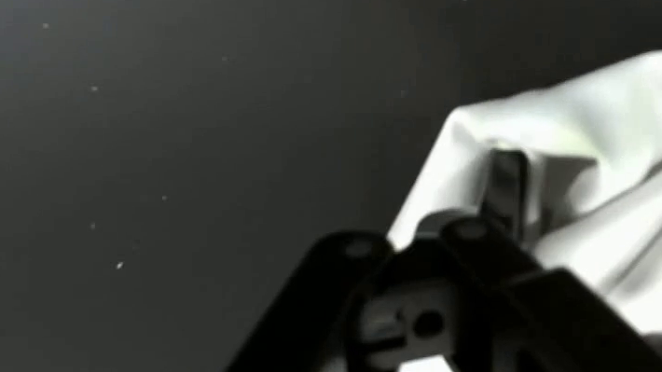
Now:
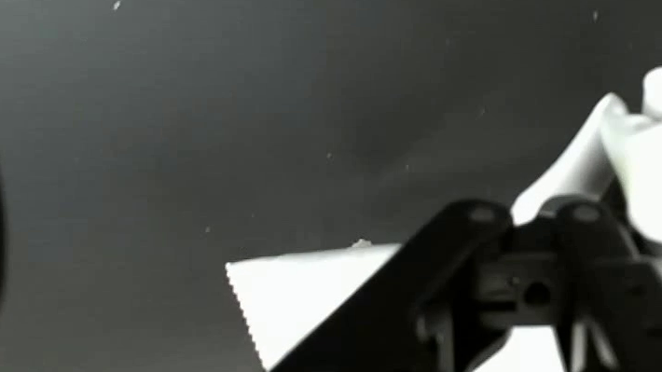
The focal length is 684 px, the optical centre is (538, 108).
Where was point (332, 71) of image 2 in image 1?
hidden
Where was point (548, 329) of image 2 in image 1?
moved
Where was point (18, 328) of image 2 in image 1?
out of view
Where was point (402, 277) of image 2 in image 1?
on the gripper
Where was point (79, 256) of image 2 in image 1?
out of view
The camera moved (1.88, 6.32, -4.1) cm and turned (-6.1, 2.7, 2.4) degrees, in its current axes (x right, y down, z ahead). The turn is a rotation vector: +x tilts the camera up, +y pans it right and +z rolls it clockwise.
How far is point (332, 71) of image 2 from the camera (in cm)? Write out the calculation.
Match in image 1: hidden, so can't triangulate
Estimated depth: about 24.1 cm
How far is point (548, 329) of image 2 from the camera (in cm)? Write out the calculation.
Match in image 1: it moved, so can't triangulate
Estimated depth: about 12.2 cm
